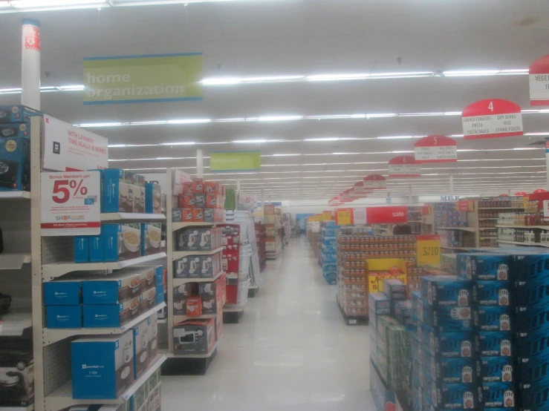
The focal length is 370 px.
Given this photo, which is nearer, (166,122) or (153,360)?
(153,360)

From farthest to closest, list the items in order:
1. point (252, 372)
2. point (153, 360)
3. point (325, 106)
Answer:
point (325, 106)
point (252, 372)
point (153, 360)

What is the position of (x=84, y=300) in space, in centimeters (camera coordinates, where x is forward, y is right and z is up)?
(245, -126, -63)

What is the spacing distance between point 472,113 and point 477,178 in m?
20.1

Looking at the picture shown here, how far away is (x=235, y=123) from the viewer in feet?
34.3

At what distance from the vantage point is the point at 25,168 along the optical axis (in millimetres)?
2410

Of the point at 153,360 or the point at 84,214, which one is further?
the point at 153,360

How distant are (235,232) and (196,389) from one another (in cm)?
313

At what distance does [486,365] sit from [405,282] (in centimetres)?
376

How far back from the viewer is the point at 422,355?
2340mm

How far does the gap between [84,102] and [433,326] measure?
4367 millimetres

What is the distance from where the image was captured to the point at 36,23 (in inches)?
187

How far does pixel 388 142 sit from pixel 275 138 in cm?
418

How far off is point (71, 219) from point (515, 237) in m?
8.31

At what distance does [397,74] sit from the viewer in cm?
707

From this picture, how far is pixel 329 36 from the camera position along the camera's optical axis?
220 inches

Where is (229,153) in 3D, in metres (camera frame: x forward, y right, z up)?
(12.38, -1.50, 1.76)

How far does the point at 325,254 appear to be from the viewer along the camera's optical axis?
34.9 feet

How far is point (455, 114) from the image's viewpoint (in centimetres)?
991

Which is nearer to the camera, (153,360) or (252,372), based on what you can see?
(153,360)

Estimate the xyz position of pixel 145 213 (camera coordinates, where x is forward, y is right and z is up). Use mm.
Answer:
(2963, -1041, -63)

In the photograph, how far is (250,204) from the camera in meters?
11.5

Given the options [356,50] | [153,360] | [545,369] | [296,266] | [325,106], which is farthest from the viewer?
[296,266]
